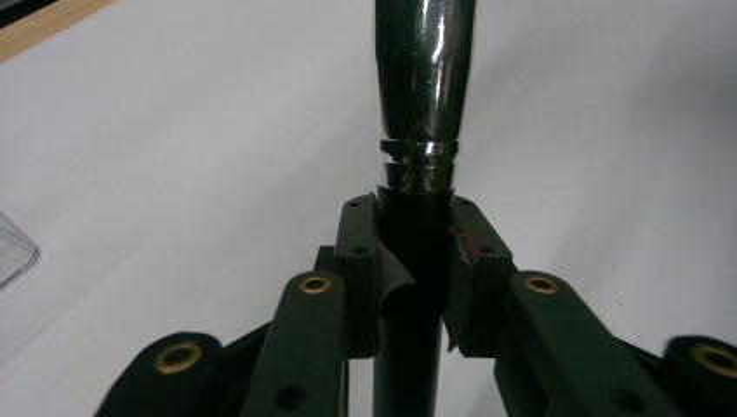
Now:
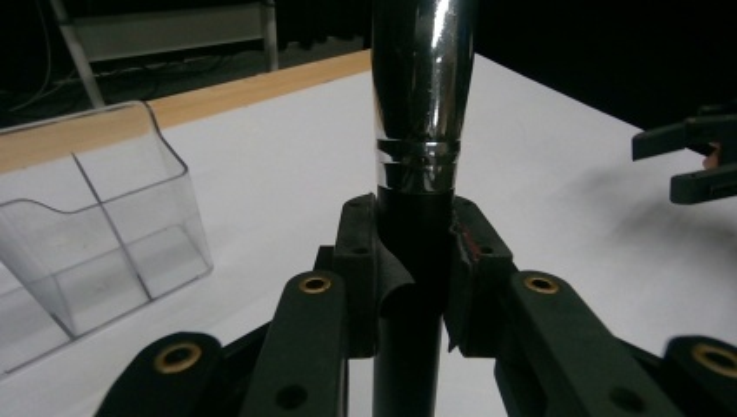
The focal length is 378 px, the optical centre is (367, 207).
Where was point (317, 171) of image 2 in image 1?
[171, 88]
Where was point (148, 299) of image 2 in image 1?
out of view
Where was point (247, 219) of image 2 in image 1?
[83, 177]
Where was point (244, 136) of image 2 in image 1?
[70, 68]
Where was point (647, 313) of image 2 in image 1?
[604, 155]
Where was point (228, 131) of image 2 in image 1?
[48, 67]
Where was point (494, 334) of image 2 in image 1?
on the gripper
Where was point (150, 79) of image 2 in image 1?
hidden
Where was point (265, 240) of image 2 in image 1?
[108, 198]
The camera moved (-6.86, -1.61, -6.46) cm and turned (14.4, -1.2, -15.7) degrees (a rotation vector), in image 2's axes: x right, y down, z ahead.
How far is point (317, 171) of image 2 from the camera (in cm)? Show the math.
In image 1: (171, 88)
Lens distortion: small
Without the rotation = (171, 88) rotated by (-14.4, 1.2, 15.7) degrees = (216, 143)
Disparity in x = 216 - 317 = -101 px
Pixels from centre = 216 - 367 = -151 px
Depth = (focal length * move right - pixels from centre * move ahead) / disparity = (378 * (-6.86) - (-151) * (-6.46)) / (-101) = (-2593.08 - 975.46) / (-101) = -3568.54 / (-101) = 35.3 cm
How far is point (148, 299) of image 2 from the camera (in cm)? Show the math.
In image 1: out of view, so can't triangulate
Estimated depth ~ 23.1 cm
